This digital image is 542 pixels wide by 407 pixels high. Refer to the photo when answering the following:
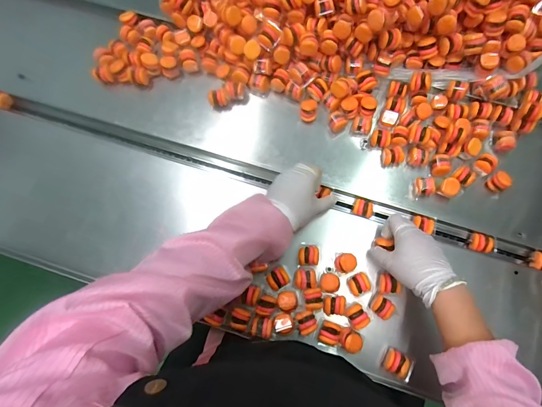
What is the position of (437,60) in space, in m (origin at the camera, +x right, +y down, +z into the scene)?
(0.288, -0.245, 0.501)

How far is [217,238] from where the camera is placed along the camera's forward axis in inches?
15.21

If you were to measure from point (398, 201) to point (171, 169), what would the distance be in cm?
40.4

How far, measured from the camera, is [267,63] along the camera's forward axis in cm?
54.2

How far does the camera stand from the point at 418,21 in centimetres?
46.3

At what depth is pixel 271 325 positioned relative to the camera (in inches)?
17.98

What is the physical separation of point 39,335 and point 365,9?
1.894 ft

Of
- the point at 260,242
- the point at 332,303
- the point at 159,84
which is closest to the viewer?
the point at 260,242

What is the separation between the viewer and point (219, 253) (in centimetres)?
37.3

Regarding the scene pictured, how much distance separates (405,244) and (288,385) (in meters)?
0.24

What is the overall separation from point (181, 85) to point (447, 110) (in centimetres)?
48.6

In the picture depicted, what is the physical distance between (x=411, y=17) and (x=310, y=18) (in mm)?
165

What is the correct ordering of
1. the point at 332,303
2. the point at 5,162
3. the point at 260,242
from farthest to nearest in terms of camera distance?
the point at 5,162 → the point at 332,303 → the point at 260,242

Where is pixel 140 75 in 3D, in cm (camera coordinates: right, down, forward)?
(-23.1, -22.9, 58.1)

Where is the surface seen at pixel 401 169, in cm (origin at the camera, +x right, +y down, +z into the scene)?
(23.4, -5.9, 52.6)

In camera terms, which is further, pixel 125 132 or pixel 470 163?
pixel 125 132

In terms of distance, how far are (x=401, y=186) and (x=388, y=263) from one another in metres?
0.18

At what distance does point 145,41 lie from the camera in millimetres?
594

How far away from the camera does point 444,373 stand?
12.76 inches

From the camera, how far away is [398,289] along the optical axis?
44.7 cm

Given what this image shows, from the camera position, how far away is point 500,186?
18.28 inches

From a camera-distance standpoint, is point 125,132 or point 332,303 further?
point 125,132

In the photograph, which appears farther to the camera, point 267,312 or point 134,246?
point 134,246
